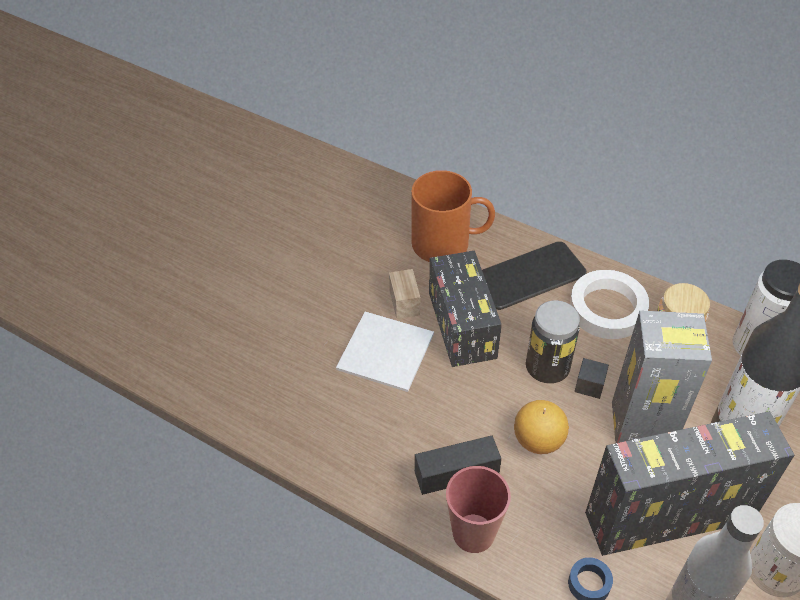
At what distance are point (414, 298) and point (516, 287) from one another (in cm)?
16.0

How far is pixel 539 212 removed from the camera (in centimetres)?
243.4

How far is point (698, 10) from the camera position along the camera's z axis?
9.883 feet

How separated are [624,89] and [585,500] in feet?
6.156

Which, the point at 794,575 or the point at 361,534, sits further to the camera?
the point at 361,534

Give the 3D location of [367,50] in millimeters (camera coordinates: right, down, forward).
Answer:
(-101, -775, 2891)

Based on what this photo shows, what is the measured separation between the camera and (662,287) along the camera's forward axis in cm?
137.2

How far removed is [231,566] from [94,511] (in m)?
0.317

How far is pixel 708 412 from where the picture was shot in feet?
4.048

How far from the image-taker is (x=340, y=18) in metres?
3.002

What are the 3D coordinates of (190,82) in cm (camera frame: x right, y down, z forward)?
(-63.0, -65.4, 279.7)

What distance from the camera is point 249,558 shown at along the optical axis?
1.833m

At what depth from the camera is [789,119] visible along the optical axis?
266.3 centimetres

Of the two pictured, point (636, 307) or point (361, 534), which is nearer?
point (636, 307)

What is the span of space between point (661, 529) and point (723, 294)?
4.236ft

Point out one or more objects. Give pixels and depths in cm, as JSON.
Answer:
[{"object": "box", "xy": [660, 374], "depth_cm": 107.4}, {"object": "block", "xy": [452, 460], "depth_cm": 114.2}]

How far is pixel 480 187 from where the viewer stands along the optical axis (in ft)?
8.190
